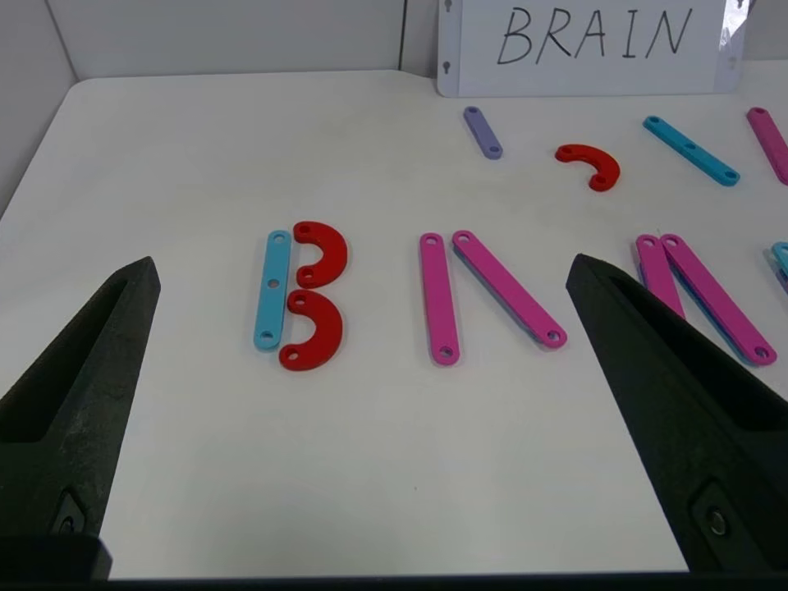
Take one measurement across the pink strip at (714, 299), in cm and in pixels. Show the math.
True size ≈ 12.0 cm
Edges: (662, 236), (768, 365)
Size in the image = √((768 - 662)² + (365 - 236)²) = 167 px
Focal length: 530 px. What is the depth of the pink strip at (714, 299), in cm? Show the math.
Distance = focal length × true size / size in the image = 530 × 12.0 / 167 = 38.1 cm
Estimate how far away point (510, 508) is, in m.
0.315
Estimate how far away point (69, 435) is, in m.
0.076
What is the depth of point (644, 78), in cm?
57.6
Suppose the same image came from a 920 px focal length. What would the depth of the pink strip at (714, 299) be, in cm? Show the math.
Distance = focal length × true size / size in the image = 920 × 12.0 / 167 = 66.1 cm
